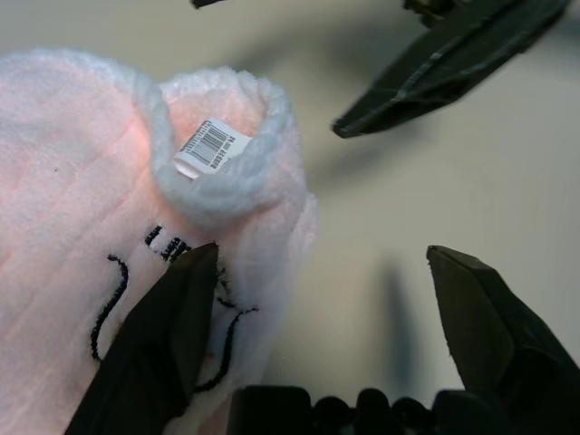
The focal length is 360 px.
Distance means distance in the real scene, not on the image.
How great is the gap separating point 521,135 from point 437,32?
11.4 cm

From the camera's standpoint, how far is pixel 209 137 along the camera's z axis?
11.9 centimetres

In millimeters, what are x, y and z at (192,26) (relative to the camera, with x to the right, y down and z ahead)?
(-57, -117, 212)

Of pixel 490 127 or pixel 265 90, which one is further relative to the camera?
pixel 490 127

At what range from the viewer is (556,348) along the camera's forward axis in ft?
0.236

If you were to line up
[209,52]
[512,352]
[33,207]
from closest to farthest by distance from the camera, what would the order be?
1. [512,352]
2. [33,207]
3. [209,52]

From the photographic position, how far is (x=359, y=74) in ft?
0.651

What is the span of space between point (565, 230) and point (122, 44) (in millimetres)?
246

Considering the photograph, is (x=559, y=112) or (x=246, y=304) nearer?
(x=246, y=304)

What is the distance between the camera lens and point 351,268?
0.147 m

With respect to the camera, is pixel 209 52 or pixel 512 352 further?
pixel 209 52

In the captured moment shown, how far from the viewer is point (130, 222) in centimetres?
11.4

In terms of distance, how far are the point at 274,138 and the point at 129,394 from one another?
82 millimetres

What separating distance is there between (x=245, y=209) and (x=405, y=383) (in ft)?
0.276

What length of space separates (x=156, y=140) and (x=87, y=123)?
0.025 metres

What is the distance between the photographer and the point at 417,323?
5.40 inches

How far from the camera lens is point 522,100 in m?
0.192

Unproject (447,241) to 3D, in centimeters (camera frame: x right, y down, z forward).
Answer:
(6.7, 0.8, 15.3)

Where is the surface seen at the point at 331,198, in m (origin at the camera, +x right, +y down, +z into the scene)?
(0.019, -0.011, 0.161)

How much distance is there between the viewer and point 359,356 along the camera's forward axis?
131mm

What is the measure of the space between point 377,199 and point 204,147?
8.2 cm

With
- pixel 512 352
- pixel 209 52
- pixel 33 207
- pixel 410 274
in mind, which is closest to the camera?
pixel 512 352

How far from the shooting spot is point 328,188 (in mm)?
164
